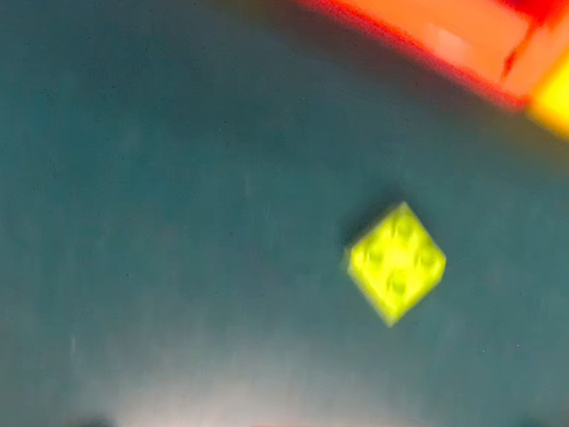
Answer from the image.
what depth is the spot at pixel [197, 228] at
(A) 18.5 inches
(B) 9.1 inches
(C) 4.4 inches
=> (B)
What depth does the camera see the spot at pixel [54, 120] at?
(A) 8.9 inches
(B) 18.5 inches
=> (A)
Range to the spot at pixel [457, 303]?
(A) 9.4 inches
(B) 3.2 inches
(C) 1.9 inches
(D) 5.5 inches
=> (A)
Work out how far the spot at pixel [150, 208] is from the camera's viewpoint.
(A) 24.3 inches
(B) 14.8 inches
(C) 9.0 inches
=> (C)
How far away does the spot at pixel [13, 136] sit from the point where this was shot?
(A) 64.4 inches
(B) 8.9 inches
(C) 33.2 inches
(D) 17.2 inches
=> (B)
